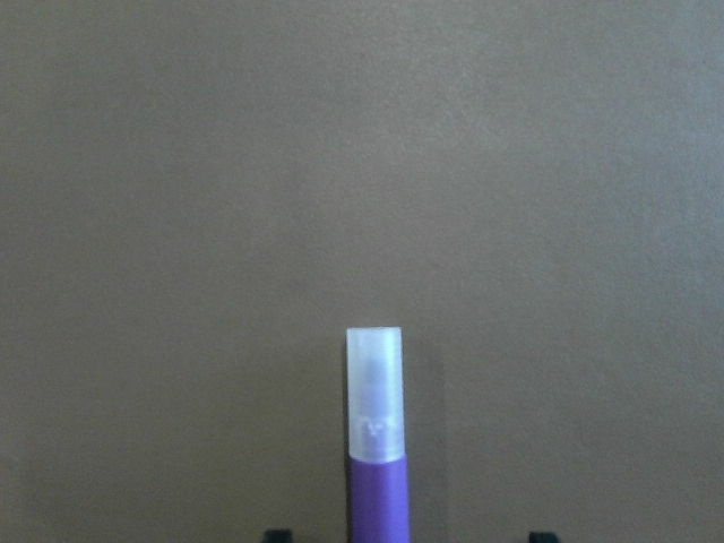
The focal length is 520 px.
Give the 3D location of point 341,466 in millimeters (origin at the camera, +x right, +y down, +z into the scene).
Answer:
(-7, 58, 153)

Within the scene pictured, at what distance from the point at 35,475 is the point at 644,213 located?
200mm

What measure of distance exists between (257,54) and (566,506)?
0.168 m

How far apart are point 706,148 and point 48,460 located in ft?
0.735

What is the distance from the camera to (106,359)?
15.5 centimetres

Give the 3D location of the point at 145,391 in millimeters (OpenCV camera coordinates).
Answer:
(-64, 36, 155)

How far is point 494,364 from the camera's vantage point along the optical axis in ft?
0.519

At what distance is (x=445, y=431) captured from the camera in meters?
0.155

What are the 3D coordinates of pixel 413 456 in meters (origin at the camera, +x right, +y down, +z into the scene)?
(0.015, 0.055, 0.154)

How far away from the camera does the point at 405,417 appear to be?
0.511 ft

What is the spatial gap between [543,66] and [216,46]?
10.6 cm

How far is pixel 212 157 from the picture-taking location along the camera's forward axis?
6.43 inches

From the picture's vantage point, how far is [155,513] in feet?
0.494

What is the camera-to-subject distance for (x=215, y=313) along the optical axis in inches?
6.21

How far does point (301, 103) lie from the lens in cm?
16.6

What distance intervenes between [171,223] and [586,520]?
15.3 cm

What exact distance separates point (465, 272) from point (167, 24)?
124 millimetres

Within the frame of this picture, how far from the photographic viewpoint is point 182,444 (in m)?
0.153
